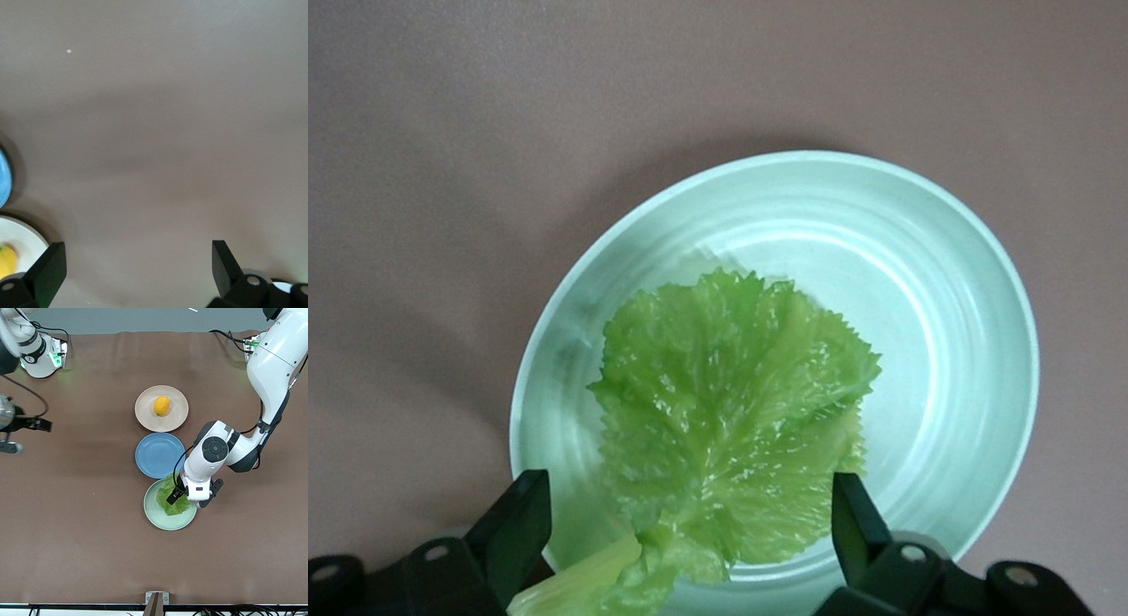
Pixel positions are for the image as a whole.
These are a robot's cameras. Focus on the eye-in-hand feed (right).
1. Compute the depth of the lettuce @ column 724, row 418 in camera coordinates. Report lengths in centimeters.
15.7cm
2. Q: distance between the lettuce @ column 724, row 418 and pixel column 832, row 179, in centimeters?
8.5cm
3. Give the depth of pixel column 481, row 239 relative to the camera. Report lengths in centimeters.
16.7cm
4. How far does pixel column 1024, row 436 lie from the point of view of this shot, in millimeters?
204mm
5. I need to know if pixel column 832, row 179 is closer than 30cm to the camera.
Yes
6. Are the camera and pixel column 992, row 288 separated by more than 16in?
No
